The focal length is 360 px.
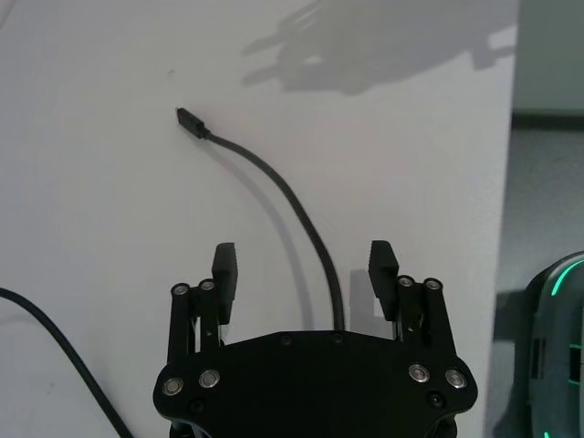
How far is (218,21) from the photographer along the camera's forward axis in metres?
0.281

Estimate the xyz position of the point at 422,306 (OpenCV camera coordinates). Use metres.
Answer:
(0.052, 0.034, 0.141)

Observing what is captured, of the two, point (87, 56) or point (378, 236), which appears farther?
point (87, 56)

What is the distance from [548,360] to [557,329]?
0.231 ft

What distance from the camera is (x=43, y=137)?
291 millimetres

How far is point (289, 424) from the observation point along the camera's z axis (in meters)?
0.091

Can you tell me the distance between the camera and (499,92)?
19.6cm

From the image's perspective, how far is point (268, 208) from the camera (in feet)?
0.693

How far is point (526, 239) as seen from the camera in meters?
0.856

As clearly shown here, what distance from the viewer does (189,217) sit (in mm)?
223

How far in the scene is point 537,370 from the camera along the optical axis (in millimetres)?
783

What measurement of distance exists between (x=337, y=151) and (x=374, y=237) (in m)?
0.057

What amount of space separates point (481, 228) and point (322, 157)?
0.093 metres

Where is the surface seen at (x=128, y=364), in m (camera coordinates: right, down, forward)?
(-0.088, 0.078, 0.193)

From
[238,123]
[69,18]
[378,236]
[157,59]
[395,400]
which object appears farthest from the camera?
[69,18]

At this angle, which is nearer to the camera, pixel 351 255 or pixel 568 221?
pixel 351 255

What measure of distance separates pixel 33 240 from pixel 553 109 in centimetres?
101.7

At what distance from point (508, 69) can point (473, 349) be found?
15.2 cm

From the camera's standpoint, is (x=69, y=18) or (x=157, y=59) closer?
(x=157, y=59)

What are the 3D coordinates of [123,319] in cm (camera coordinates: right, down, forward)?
(-9.6, 5.7, 20.5)

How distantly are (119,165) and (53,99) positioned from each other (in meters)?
0.117

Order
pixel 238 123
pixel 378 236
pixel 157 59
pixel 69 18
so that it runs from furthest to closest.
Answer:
pixel 69 18 > pixel 157 59 > pixel 238 123 > pixel 378 236

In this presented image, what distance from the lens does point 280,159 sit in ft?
0.721
